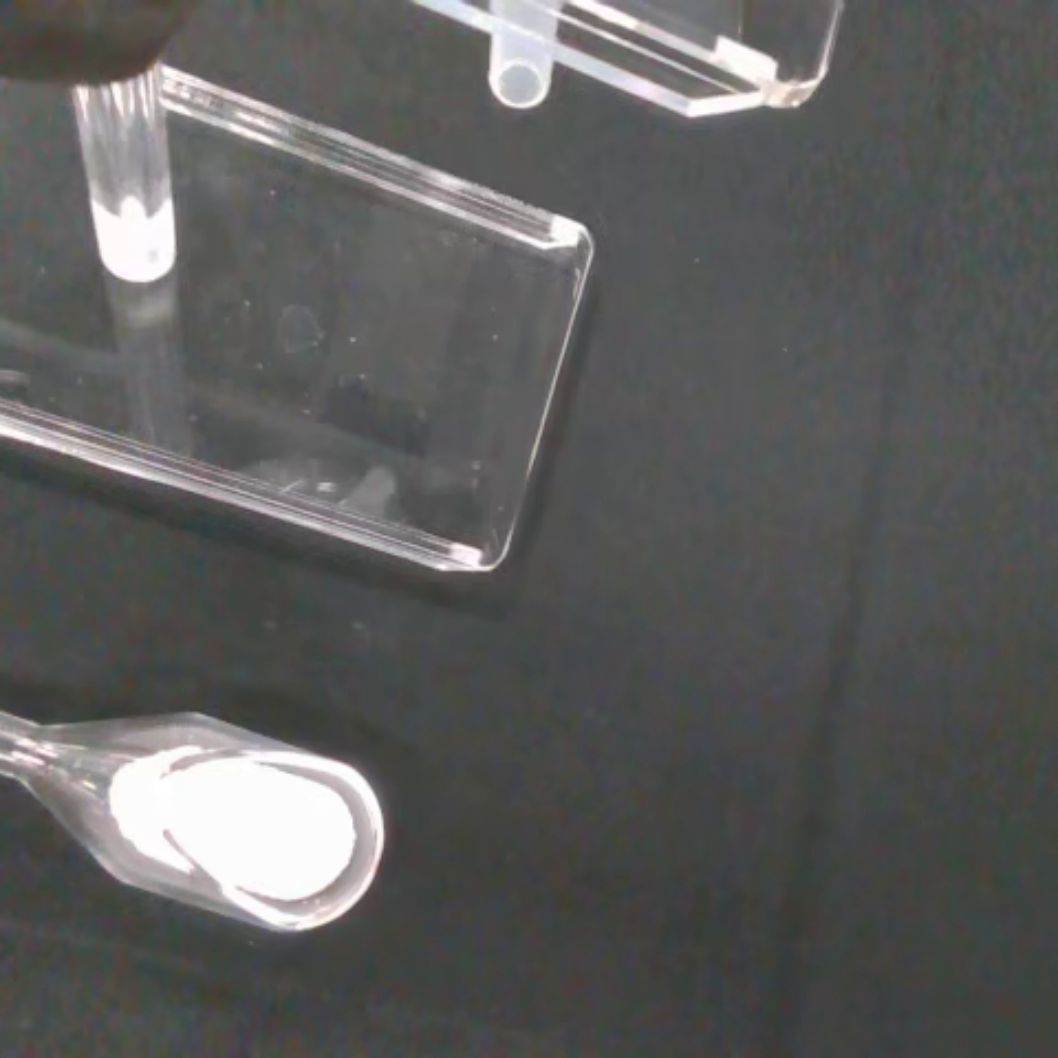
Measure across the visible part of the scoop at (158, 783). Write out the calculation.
Actual size ≈ 3.5 cm
Edges: (126, 881), (182, 714)
Apparent size = √((182 - 126)² + (881 - 714)²) = 176 px
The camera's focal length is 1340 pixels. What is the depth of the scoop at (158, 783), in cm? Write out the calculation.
Depth = focal length · actual size / apparent size = 1340 · 3.5 / 176 = 26.6 cm
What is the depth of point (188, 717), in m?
0.275
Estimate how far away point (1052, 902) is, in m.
0.338
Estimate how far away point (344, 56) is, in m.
0.341
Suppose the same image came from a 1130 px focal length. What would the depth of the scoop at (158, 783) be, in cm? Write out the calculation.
Depth = focal length · actual size / apparent size = 1130 · 3.5 / 176 = 22.5 cm
